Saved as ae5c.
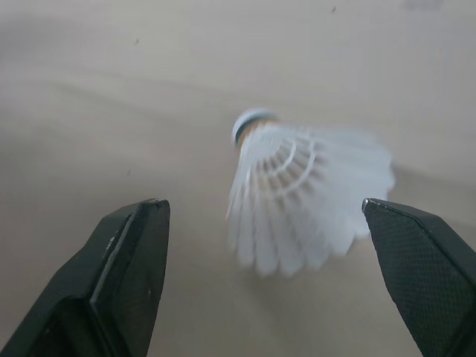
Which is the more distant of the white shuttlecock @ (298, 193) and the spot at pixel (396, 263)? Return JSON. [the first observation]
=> {"result": "white shuttlecock @ (298, 193)"}
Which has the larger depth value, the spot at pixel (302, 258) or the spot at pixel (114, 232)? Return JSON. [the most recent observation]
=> {"result": "spot at pixel (302, 258)"}
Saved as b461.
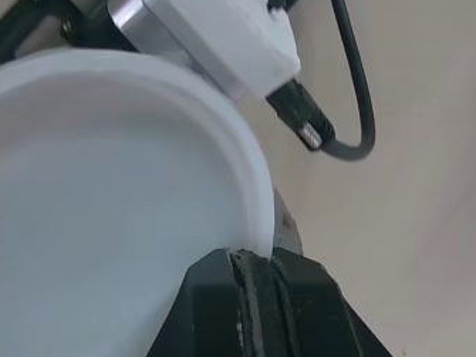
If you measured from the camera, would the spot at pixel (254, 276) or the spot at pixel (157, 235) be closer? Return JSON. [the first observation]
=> {"result": "spot at pixel (157, 235)"}
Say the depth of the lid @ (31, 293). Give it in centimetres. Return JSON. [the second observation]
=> {"result_cm": 9.7}
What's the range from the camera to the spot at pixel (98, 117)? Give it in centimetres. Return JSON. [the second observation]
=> {"result_cm": 9.4}
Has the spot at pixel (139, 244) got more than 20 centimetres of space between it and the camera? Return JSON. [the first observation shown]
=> {"result": false}
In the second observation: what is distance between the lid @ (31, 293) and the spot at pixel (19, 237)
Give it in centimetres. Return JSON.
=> {"result_cm": 1.1}
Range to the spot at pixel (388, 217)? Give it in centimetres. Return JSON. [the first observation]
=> {"result_cm": 8.7}
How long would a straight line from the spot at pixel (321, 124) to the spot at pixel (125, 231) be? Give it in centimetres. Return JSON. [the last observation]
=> {"result_cm": 7.4}
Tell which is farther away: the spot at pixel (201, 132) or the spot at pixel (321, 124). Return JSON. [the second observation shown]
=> {"result": "spot at pixel (321, 124)"}
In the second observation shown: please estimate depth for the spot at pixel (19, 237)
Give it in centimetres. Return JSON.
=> {"result_cm": 9.5}
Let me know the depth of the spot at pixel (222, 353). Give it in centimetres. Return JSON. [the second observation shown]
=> {"result_cm": 6.4}
